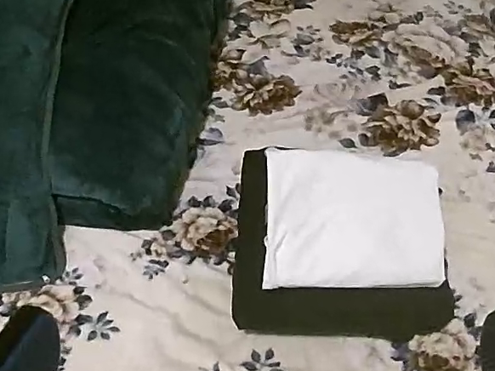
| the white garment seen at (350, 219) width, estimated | 9.2 inches |
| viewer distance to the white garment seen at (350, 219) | 26.2 inches |
